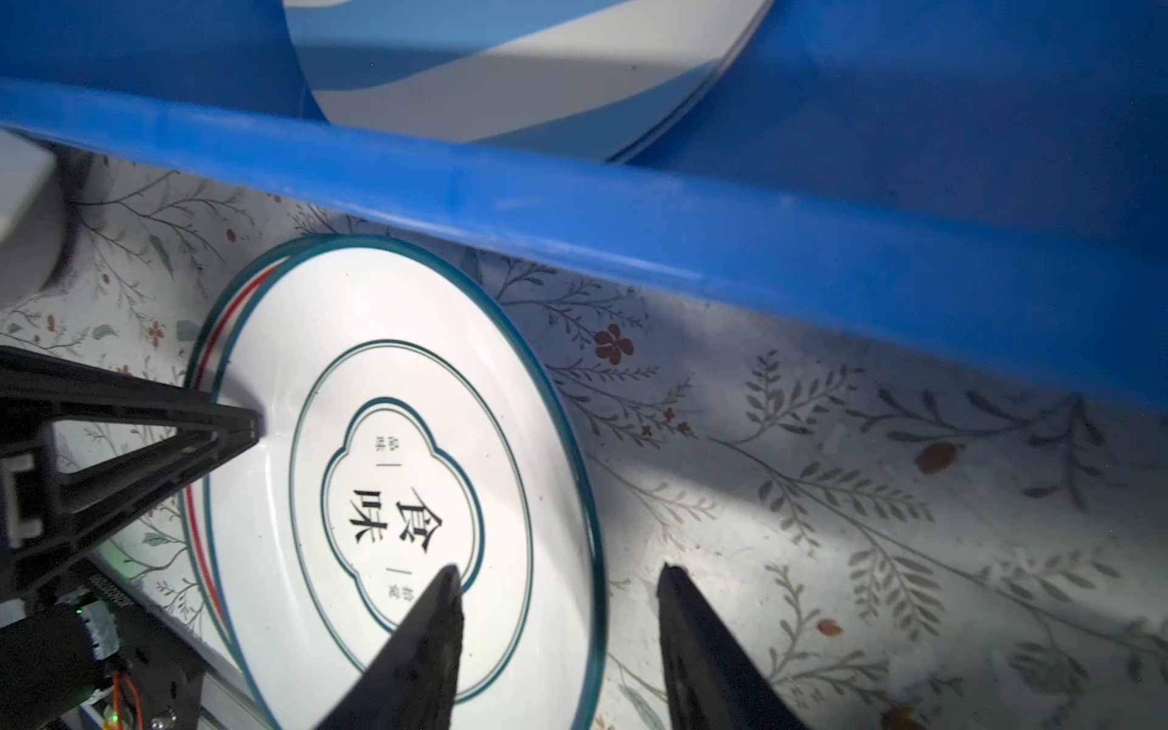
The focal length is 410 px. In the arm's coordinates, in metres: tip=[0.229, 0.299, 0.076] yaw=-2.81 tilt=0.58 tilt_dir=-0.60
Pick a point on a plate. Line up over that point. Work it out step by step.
Plate: pixel (561, 77)
Spot straight below the gripper: (621, 497)
Offset right in the picture ~ -0.013 m
Offset up in the picture ~ 0.135 m
Picture right, in the arm's axes = (cos(yaw), sin(yaw)) = (cos(-2.81), sin(-2.81)) = (-0.946, -0.326)
Picture up, in the arm's axes = (-sin(yaw), cos(yaw)) = (0.326, -0.946)
Move = offset right * picture right + offset up * picture up = -0.013 * (-0.946, -0.326) + 0.135 * (0.326, -0.946) = (0.056, -0.123) m
Target = tip + move = (0.229, 0.299) + (0.056, -0.123) = (0.285, 0.176) m
Length of the move = sqrt(0.056**2 + (-0.123)**2) = 0.135 m
Already lined up (within 0.02 m)? 0.135 >= 0.02, so no
